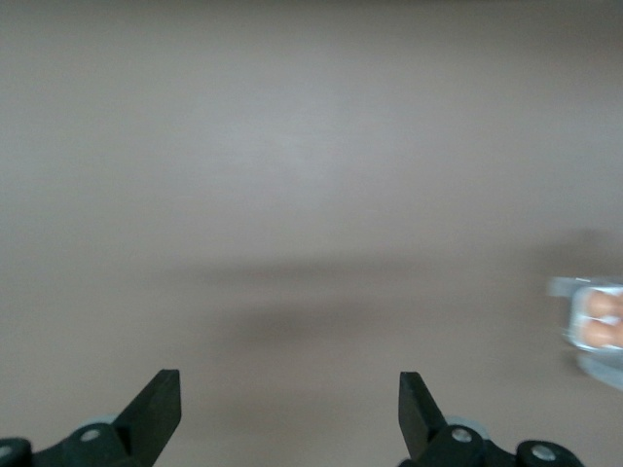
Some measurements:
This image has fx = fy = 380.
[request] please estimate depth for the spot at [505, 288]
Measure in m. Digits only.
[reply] 0.586
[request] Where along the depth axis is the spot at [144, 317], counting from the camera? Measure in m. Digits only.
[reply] 0.564
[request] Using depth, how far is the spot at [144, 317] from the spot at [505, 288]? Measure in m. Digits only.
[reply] 0.555
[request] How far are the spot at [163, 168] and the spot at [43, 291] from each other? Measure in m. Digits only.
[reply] 0.256
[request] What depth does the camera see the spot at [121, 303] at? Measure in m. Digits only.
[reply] 0.559
